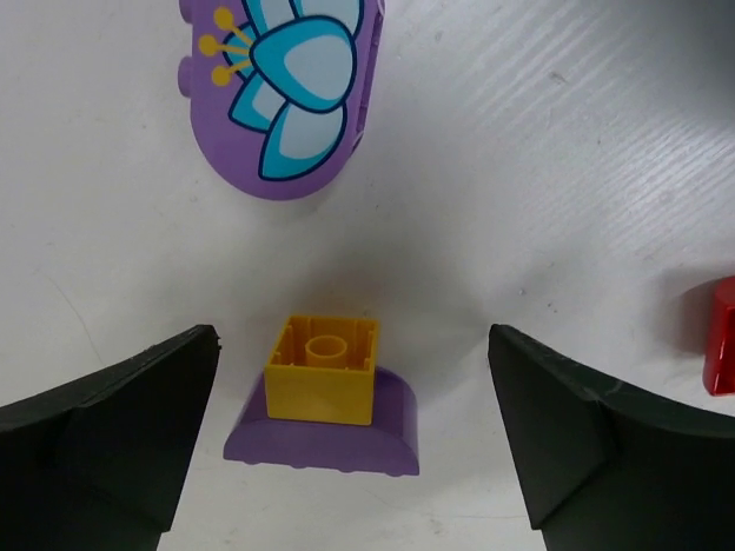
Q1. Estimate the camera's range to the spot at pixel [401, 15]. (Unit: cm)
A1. 12.1

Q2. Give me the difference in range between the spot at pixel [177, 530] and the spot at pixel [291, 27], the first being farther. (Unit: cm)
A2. 11.2

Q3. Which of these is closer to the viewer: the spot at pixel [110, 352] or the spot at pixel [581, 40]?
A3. spot at pixel [581, 40]

